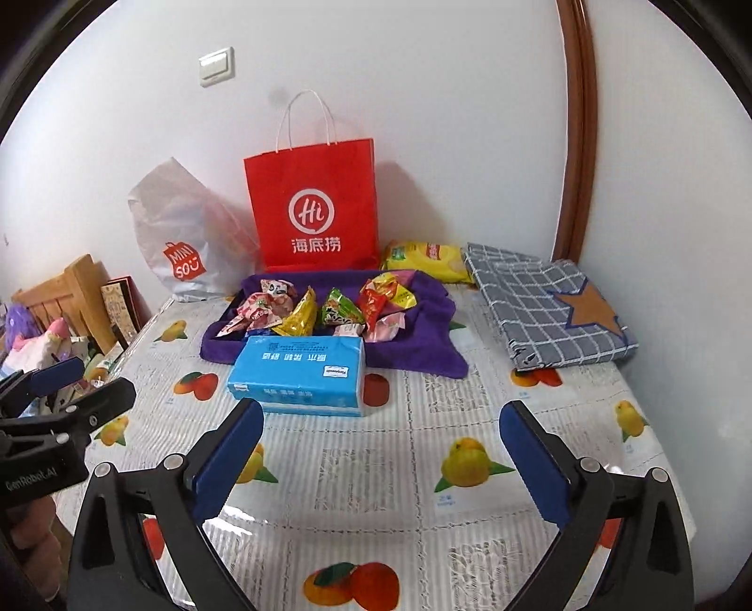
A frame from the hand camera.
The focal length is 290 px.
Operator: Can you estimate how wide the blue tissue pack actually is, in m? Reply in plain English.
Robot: Something like 0.092 m.
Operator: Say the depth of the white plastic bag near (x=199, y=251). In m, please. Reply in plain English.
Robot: It's roughly 0.465 m from the lens.
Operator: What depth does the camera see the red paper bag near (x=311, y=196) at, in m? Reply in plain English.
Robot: About 0.454 m from the camera.
